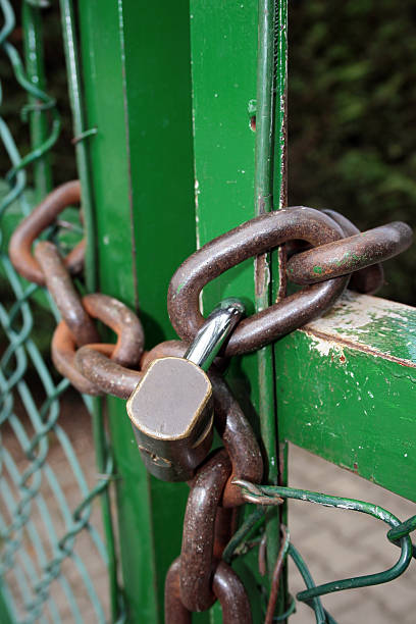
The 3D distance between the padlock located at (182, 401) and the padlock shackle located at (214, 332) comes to 2.8 centimetres.
